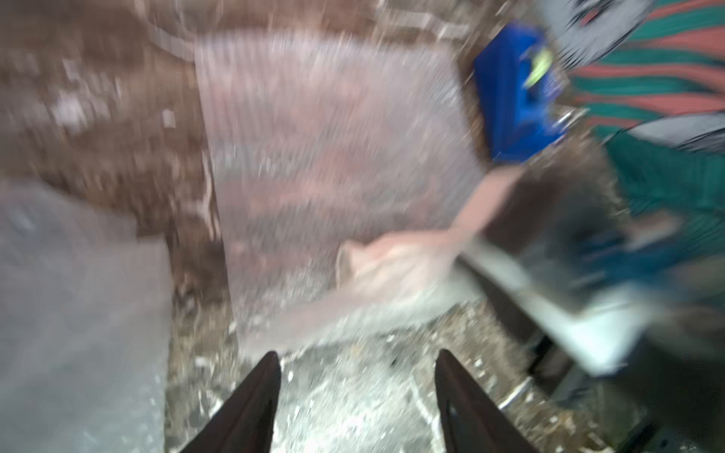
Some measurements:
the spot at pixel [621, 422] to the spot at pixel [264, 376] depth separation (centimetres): 23.5
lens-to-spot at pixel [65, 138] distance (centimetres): 19.5
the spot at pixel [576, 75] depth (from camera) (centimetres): 49.7
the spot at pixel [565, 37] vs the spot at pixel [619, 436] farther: spot at pixel [565, 37]
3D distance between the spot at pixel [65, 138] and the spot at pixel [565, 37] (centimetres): 76.0
